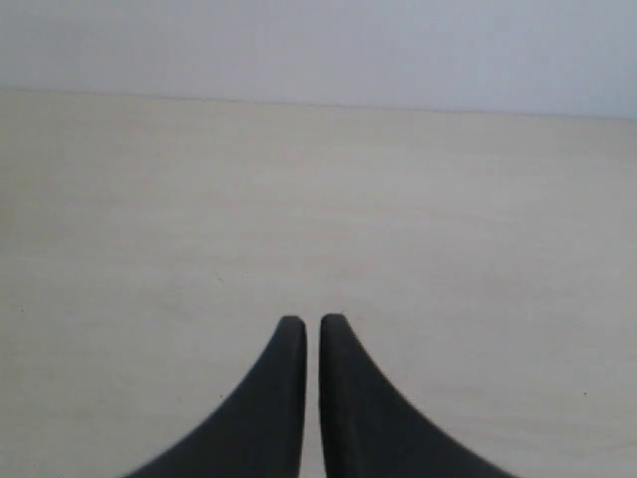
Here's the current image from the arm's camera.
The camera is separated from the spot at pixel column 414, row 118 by 64.1 cm.
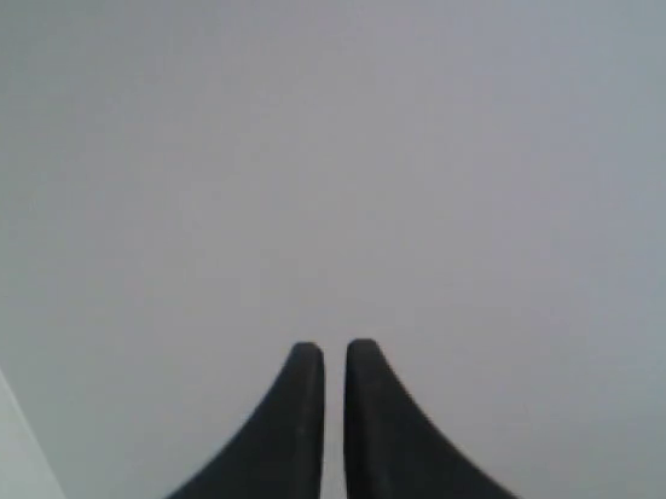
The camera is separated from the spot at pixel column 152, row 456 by 78.1 cm.
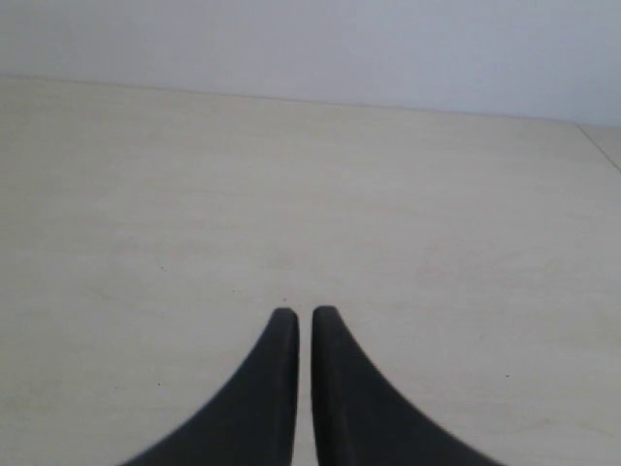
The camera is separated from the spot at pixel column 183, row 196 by 46.1 cm.
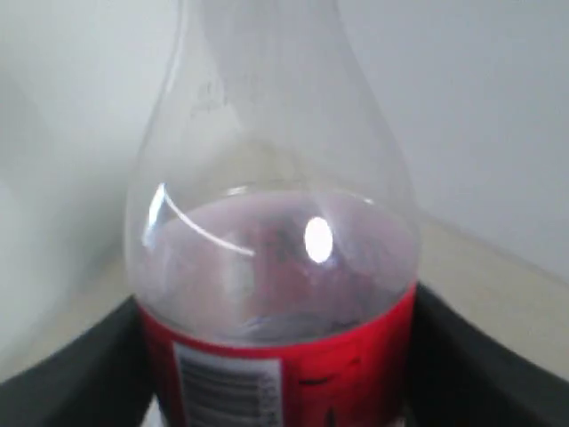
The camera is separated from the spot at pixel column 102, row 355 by 11.4 cm.
